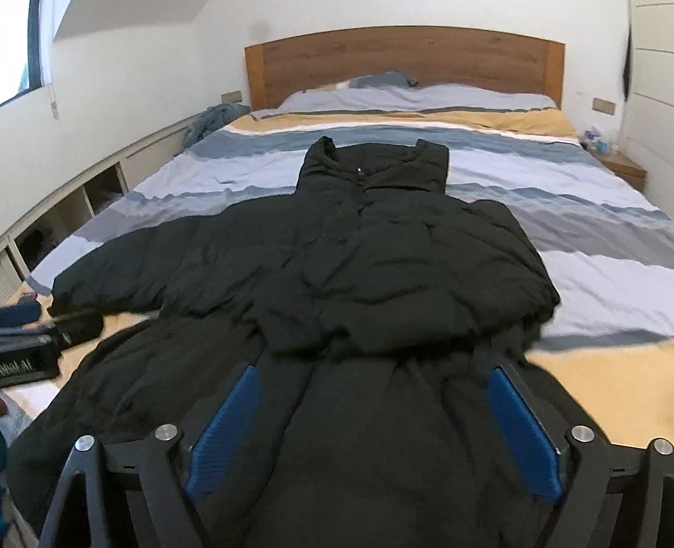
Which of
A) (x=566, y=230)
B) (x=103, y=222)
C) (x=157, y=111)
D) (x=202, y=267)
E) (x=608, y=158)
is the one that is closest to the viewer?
(x=202, y=267)

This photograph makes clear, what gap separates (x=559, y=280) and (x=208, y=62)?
93.69 inches

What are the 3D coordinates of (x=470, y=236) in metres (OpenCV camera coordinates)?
(0.141, -0.041, 0.319)

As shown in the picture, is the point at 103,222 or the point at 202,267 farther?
the point at 103,222

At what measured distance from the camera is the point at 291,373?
0.255 metres

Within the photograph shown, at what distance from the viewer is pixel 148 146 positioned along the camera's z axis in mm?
1609

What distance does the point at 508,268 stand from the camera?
0.283 meters

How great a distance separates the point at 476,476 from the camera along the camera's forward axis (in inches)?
6.63

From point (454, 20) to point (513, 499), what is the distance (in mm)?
1954

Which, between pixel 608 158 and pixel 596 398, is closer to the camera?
pixel 596 398

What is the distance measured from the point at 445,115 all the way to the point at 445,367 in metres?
1.315

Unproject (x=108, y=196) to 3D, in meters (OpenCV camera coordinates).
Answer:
(-1.457, -0.481, 1.595)

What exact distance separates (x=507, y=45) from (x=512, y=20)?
0.174 m

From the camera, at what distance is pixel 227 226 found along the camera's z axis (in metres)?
0.524

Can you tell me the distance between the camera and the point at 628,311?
0.300 meters

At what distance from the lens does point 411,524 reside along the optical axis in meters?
0.145

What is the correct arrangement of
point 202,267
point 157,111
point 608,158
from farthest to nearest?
point 157,111 > point 608,158 > point 202,267

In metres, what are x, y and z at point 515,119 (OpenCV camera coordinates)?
(0.771, -0.699, 1.138)

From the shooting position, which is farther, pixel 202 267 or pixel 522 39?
pixel 522 39

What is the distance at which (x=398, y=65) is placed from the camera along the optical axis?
4.841 ft

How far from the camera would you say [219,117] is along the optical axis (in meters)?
1.684

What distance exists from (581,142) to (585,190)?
110.6 cm

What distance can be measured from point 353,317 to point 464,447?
13.6 centimetres
